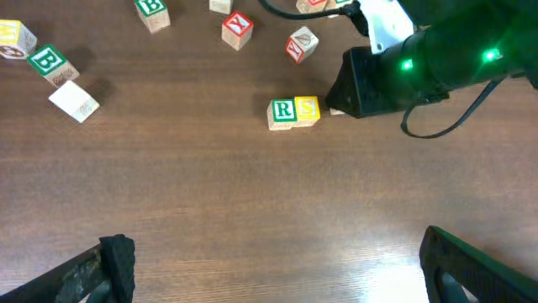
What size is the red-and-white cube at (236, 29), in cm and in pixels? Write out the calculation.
Actual size ≈ 4.0 cm
Endpoints: (227, 42), (246, 17)
Size in the image = √((246 − 227)² + (42 − 17)²) = 31 px
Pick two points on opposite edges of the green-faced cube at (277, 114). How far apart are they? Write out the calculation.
Actual size ≈ 3.7 cm
Endpoints: (267, 114), (297, 114)
Size in the image = 297 − 267 = 30 px
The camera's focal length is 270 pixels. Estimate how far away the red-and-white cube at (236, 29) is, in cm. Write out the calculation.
Depth = focal length × actual size ÷ size in the image = 270 × 4.0 ÷ 31 = 34.8 cm
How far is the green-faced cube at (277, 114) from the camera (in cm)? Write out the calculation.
Depth = focal length × actual size ÷ size in the image = 270 × 3.7 ÷ 30 = 33.3 cm
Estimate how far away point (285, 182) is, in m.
0.349
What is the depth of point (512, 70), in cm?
17.5
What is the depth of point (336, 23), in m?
0.423
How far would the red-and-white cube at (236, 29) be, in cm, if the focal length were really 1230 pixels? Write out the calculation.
Depth = focal length × actual size ÷ size in the image = 1230 × 4.0 ÷ 31 = 158.7 cm
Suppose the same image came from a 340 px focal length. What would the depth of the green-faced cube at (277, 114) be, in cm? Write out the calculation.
Depth = focal length × actual size ÷ size in the image = 340 × 3.7 ÷ 30 = 41.9 cm
